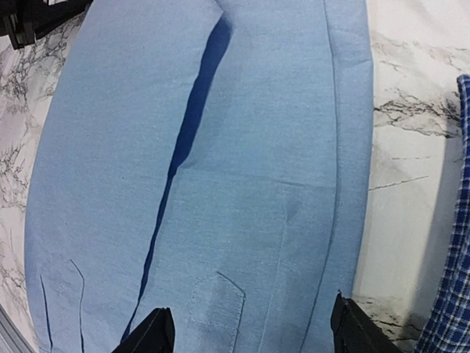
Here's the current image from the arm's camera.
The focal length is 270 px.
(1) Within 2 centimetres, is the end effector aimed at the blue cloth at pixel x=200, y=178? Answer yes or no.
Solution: No
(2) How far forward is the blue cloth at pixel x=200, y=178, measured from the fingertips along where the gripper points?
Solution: 3.1 inches
